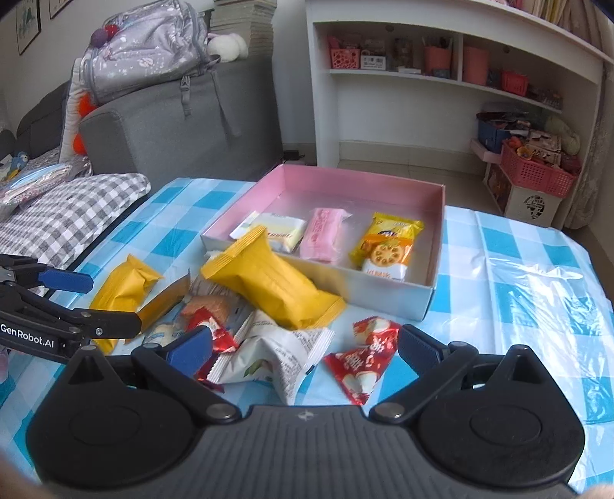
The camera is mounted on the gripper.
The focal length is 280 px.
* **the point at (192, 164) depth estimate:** 66.8 centimeters
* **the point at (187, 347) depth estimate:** 10.2 centimeters
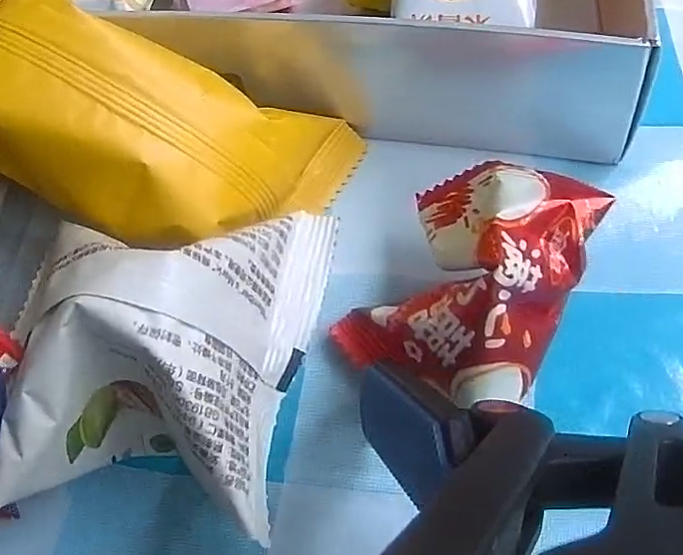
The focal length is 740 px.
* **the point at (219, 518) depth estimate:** 16.5 centimeters
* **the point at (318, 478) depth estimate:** 16.7 centimeters
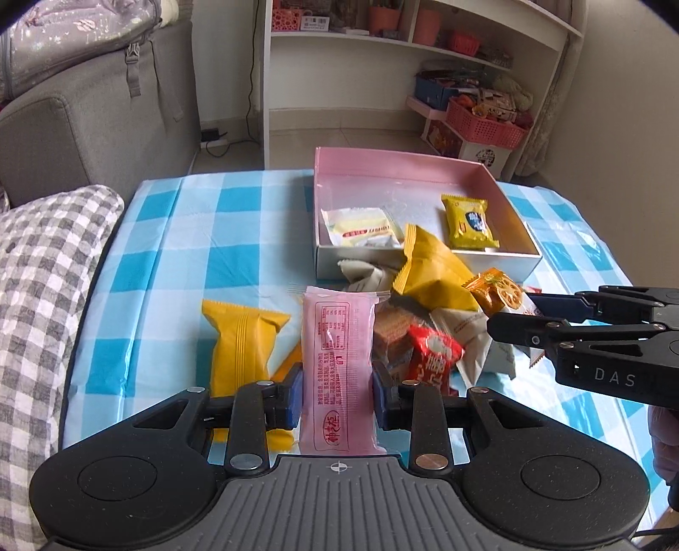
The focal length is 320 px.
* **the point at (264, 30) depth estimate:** 56.3 centimeters
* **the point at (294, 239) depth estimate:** 34.2 centimeters
